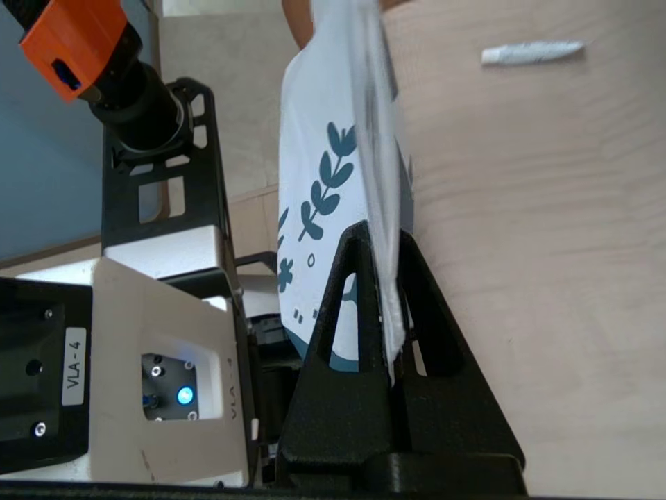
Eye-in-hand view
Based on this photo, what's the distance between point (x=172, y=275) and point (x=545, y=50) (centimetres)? 42.3
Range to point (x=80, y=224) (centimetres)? 110.5
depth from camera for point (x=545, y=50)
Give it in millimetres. 326
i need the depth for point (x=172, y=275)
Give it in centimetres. 50.8
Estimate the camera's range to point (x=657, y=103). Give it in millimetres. 300
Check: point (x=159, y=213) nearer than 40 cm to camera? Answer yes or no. No
